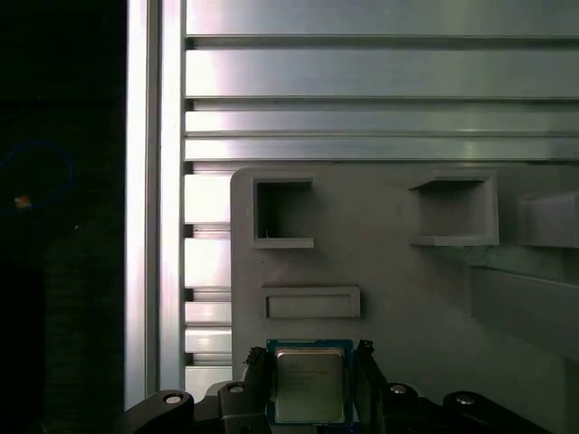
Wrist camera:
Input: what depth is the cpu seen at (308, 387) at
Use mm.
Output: Roughly 151 mm
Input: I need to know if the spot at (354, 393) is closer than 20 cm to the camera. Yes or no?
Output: Yes
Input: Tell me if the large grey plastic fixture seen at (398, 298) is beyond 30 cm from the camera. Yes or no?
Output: No
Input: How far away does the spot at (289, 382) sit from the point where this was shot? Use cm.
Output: Roughly 15.1 cm
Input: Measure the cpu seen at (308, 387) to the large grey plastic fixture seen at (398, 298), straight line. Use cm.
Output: Roughly 9.1 cm
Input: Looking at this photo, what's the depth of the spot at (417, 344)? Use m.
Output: Roughly 0.217 m
